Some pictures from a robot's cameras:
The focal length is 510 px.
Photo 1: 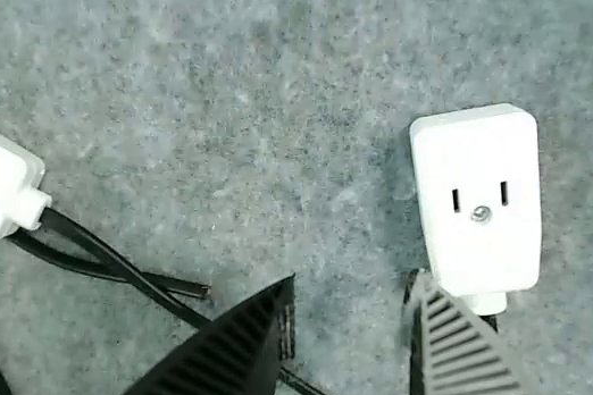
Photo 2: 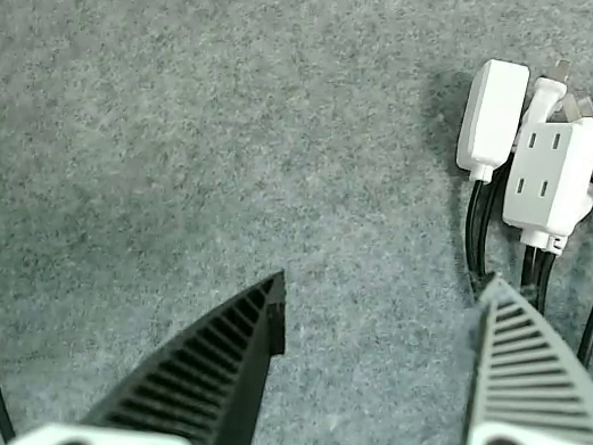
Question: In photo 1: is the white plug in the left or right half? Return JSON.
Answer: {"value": "right"}

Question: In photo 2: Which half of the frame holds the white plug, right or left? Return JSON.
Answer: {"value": "right"}

